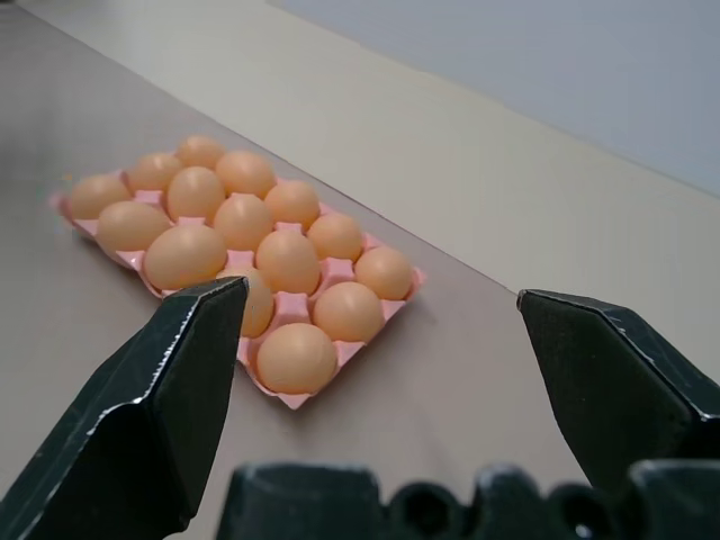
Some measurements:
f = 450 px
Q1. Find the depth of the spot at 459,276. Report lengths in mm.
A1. 337 millimetres

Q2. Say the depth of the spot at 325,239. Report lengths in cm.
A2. 29.6 centimetres

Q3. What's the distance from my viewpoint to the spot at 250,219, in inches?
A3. 11.4 inches

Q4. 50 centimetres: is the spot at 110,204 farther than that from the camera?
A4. no

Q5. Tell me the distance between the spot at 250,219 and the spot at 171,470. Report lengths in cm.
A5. 23.9 centimetres

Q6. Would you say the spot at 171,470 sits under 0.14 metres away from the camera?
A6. yes

